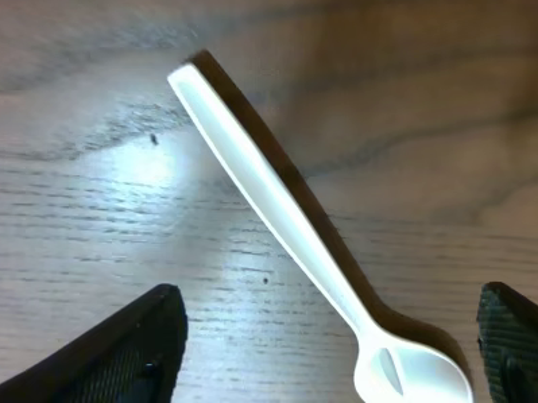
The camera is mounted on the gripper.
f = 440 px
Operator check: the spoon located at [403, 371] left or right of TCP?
right
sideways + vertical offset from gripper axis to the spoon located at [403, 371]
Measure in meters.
right 0.028 m, down 0.061 m
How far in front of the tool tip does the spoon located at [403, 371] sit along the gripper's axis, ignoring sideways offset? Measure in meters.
0.037 m
